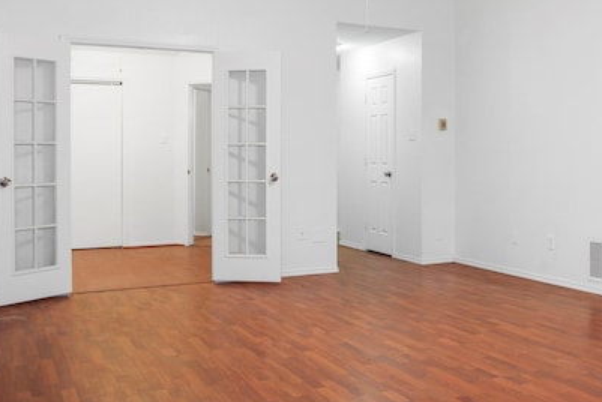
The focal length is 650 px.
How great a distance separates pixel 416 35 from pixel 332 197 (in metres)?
2.10

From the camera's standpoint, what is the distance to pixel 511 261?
6.47 metres

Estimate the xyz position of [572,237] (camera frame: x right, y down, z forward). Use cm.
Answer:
(246, 34, 572)

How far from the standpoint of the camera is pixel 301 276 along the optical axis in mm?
6593

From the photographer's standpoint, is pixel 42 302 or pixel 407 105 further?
pixel 407 105

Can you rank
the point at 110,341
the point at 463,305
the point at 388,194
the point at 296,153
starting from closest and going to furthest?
1. the point at 110,341
2. the point at 463,305
3. the point at 296,153
4. the point at 388,194

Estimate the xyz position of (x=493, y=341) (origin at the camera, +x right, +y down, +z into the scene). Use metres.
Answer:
(1.23, 0.90, 4.11)

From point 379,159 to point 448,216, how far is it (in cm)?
124

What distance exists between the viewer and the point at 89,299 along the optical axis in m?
5.67

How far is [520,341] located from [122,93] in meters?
6.70

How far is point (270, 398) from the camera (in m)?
3.21

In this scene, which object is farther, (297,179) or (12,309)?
(297,179)

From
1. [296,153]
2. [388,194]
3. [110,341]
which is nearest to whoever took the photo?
[110,341]

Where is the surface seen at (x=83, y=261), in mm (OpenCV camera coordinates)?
(-2484, 695, 7798)

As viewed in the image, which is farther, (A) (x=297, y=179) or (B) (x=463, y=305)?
(A) (x=297, y=179)

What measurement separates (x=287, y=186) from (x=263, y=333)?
7.88 feet

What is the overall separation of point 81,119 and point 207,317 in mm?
5038

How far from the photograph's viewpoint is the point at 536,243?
6.13 metres

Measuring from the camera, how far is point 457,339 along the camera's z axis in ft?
13.7

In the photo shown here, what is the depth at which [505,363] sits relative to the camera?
3645mm

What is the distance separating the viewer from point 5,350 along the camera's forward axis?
4.14 m

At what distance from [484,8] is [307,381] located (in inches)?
191

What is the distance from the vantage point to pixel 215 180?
633 centimetres
